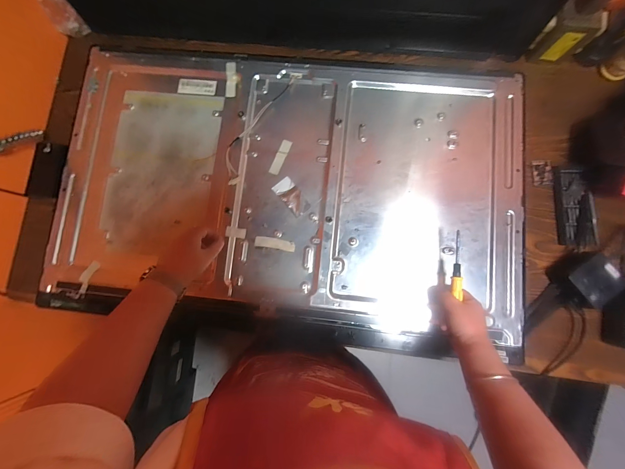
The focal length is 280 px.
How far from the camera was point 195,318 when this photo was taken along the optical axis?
122.4 centimetres

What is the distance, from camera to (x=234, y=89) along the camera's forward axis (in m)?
0.553

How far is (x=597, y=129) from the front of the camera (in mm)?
490

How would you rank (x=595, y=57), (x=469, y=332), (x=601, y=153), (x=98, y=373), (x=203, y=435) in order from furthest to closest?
(x=595, y=57), (x=601, y=153), (x=469, y=332), (x=98, y=373), (x=203, y=435)

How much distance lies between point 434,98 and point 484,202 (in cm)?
22.4

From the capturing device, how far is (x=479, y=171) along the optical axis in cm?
51.6

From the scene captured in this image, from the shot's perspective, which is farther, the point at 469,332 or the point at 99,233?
the point at 99,233

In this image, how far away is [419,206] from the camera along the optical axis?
0.518m

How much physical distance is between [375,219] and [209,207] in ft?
1.053

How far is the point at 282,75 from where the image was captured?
550mm

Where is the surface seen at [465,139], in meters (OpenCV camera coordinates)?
(0.292, -0.180, 0.525)

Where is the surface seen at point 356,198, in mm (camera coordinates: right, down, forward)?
(85, -70, 528)

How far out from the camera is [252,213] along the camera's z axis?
0.533m

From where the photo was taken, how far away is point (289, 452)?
6.71 inches

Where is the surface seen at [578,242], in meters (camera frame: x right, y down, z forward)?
(0.489, 0.015, 0.506)

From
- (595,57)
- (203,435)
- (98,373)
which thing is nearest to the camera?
(203,435)

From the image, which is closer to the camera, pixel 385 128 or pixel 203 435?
pixel 203 435

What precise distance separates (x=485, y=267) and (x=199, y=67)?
0.673 metres

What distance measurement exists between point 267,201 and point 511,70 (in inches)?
21.36

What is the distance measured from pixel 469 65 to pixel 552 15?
129mm

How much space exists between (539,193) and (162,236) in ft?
2.393

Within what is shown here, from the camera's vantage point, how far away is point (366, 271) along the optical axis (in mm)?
519

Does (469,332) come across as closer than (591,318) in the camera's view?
Yes
